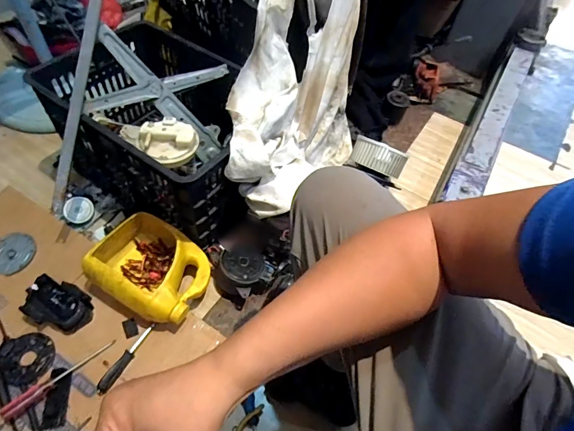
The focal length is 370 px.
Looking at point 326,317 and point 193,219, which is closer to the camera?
point 326,317

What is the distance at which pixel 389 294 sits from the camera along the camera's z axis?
1.019 feet

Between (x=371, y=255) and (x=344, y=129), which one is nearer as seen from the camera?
(x=371, y=255)

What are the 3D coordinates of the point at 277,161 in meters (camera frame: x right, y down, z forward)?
(-0.020, -0.115, 0.786)

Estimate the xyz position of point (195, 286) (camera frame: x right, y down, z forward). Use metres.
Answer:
(-0.189, 0.146, 0.759)

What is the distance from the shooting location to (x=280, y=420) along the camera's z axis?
685mm

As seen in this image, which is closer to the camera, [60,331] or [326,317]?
[326,317]

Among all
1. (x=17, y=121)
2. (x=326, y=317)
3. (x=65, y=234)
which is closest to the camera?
(x=326, y=317)

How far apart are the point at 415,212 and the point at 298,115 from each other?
61.3 centimetres

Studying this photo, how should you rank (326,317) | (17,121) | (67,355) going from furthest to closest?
(17,121) > (67,355) > (326,317)

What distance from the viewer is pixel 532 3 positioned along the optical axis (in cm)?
132.2

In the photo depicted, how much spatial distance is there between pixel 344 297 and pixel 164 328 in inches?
22.21

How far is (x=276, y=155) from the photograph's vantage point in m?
0.784

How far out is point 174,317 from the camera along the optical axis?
71.4cm

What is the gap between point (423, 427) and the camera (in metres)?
0.346

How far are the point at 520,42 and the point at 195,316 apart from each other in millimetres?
1371

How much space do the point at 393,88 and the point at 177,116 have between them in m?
0.757

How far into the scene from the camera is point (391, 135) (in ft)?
4.018

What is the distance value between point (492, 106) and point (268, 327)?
112.8cm

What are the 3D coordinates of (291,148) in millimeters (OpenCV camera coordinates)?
(11, -149, 821)

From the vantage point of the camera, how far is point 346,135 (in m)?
1.130

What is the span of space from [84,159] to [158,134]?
322 millimetres

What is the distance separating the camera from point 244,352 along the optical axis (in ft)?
0.918
